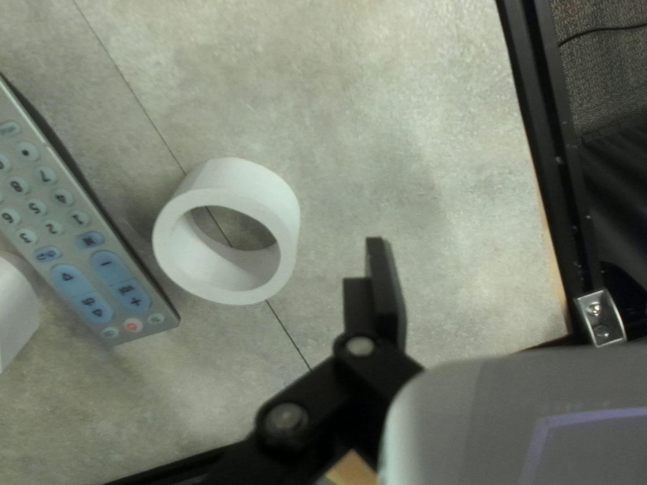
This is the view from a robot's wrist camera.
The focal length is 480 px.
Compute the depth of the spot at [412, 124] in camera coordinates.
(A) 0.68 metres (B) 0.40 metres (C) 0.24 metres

C

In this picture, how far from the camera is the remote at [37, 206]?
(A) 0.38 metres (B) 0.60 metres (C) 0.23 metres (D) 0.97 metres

C

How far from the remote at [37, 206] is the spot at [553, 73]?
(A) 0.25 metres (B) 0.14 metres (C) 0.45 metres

A

